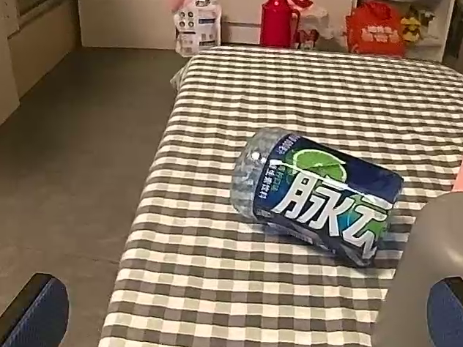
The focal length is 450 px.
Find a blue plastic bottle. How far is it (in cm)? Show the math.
Pixel: (322, 198)
Edge pixels: (235, 164), (389, 225)
Span in pixels = √((389 − 235)² + (225 − 164)²) = 166 px
True span ≈ 11.1 cm
Depth = focal length × true span / span in pixels = 450 × 11.1 / 166 = 30.1 cm
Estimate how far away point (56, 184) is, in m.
1.164
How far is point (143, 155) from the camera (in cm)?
130.2
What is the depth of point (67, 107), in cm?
152.2
